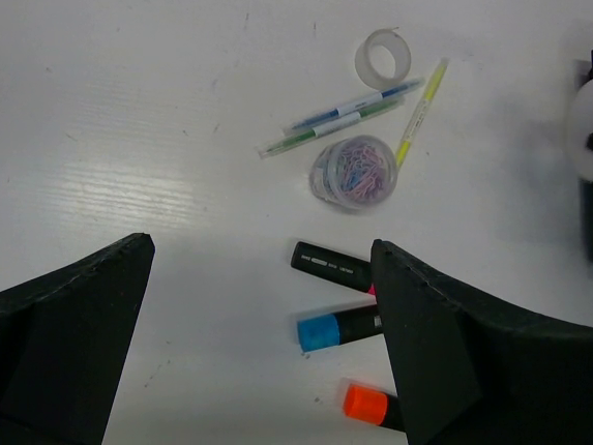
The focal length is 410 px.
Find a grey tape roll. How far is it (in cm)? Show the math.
Pixel: (386, 38)
Edge pixels: (364, 41), (403, 80)
Apparent size = √((403 - 364)² + (80 - 41)²) = 55 px
Actual size ≈ 5.3 cm
Depth = focal length · actual size / apparent size = 410 · 5.3 / 55 = 39.5 cm
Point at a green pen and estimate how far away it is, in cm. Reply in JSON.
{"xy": [382, 108], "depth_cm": 38.9}
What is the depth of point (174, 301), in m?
0.334
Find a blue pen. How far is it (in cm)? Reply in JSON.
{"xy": [407, 87], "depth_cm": 39.7}
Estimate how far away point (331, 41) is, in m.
0.382
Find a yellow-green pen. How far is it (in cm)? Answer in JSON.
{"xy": [433, 87], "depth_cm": 40.4}
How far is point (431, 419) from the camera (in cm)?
9.2
